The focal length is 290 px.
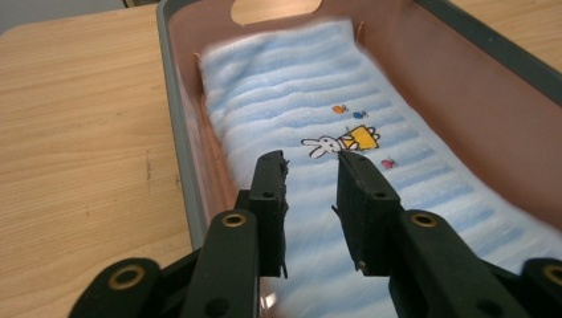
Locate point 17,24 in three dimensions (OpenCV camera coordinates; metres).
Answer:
(-0.972, -0.497, 1.058)

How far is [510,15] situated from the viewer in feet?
1.189

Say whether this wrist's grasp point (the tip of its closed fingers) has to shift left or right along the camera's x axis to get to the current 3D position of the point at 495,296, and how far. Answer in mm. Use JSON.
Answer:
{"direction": "right", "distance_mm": 27}

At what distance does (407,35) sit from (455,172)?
11.9cm

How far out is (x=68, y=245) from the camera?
188mm

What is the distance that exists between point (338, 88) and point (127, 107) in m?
0.194

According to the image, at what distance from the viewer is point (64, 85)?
0.941 feet

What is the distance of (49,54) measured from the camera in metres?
0.319

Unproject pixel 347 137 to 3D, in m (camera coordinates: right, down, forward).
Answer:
(0.050, -0.017, 0.218)

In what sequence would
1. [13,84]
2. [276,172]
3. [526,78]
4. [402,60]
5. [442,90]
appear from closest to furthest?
[276,172] → [526,78] → [442,90] → [402,60] → [13,84]

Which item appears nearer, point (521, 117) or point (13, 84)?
point (521, 117)

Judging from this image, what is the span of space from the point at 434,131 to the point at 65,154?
0.985 feet

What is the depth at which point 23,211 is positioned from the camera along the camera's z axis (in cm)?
20.3

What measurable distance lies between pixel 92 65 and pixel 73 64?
22 millimetres

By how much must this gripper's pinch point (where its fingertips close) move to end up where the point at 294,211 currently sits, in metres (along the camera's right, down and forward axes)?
(-0.001, 0.024, 0.061)

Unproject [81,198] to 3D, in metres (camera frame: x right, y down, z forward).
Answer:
(-0.147, 0.029, 0.209)

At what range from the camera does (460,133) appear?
0.210 metres

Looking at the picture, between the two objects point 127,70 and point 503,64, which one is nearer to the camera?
point 503,64

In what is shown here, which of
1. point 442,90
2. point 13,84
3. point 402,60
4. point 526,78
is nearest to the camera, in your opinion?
point 526,78

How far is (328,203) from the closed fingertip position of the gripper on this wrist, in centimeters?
7.1

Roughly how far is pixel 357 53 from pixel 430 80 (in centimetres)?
7.2

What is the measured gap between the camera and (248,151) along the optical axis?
204 millimetres

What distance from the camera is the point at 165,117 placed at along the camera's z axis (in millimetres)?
258

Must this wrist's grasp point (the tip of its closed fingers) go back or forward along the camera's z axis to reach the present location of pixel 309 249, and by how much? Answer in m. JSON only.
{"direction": "forward", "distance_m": 0.050}

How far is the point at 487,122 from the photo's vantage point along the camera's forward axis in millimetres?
188

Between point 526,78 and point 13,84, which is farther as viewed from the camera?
point 13,84

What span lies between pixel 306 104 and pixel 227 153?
0.077 m
